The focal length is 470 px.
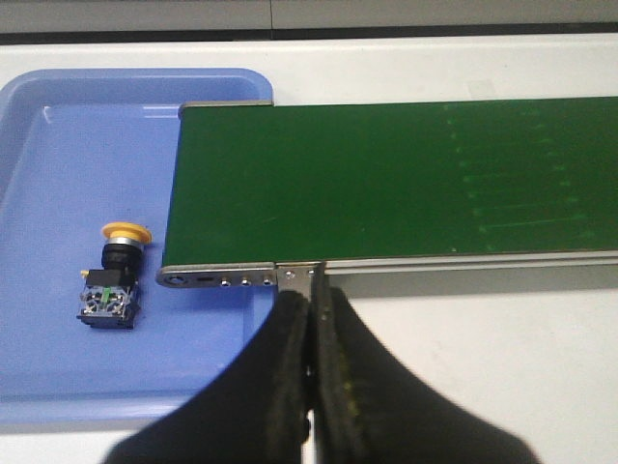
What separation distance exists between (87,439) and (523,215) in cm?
33.9

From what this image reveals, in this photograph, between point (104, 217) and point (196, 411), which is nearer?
point (196, 411)

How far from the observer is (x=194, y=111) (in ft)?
1.293

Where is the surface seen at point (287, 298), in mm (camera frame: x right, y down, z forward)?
(-5, 21, 111)

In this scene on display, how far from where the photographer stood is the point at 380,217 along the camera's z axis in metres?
0.343

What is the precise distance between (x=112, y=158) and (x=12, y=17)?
8.58 inches

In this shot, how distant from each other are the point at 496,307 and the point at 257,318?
190mm

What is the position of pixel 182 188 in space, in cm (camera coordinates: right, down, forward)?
(-9.5, -1.6, 35.3)

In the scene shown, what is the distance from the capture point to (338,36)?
56.2 cm

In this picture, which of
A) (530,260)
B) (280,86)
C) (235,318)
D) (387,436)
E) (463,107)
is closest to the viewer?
(387,436)

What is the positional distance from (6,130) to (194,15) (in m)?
0.223

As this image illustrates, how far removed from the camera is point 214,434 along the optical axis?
6.2cm

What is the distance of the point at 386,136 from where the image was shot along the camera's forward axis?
38.5 centimetres

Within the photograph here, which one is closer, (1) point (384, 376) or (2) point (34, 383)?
(1) point (384, 376)

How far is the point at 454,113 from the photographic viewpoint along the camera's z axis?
1.310 feet

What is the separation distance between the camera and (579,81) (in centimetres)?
51.9

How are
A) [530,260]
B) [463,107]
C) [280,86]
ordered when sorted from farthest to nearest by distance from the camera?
1. [280,86]
2. [463,107]
3. [530,260]

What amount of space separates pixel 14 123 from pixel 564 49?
0.584m

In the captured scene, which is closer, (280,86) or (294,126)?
(294,126)

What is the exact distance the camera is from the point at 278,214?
1.124 ft

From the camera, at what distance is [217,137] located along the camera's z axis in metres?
0.381

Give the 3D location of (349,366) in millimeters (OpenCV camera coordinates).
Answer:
(7, 26, 79)

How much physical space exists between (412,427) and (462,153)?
0.339 m
